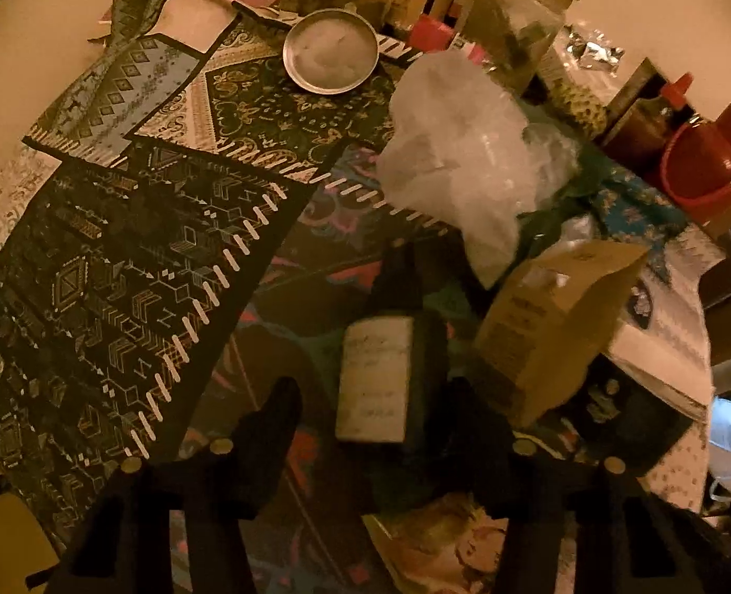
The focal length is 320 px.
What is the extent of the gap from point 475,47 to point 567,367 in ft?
0.811

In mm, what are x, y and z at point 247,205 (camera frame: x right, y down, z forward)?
(-63, -49, 160)

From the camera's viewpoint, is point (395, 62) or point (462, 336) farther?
point (395, 62)

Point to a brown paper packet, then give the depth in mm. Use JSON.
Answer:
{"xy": [551, 327], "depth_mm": 105}

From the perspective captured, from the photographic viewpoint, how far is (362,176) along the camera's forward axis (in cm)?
18.1

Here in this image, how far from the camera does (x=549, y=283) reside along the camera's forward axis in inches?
4.58

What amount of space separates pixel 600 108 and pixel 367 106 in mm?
247

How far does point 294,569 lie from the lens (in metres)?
0.095

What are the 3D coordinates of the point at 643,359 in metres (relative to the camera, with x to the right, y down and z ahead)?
(0.124, 0.027, 0.103)

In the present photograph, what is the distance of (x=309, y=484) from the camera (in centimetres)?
11.3

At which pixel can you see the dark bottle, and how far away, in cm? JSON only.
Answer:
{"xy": [377, 380], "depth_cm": 10.6}

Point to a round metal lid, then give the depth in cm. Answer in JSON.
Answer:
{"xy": [330, 51], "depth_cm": 18.4}

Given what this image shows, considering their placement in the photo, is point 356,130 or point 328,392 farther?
point 356,130

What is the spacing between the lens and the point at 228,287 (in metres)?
0.140

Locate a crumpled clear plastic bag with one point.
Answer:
(456, 159)

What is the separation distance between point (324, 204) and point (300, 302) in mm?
57

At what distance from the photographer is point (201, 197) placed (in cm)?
15.7

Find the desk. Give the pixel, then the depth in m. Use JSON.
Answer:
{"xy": [119, 253], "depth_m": 0.134}

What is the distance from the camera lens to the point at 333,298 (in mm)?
146

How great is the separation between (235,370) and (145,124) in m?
0.201

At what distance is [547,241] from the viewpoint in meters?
0.137

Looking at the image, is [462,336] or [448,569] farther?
[462,336]
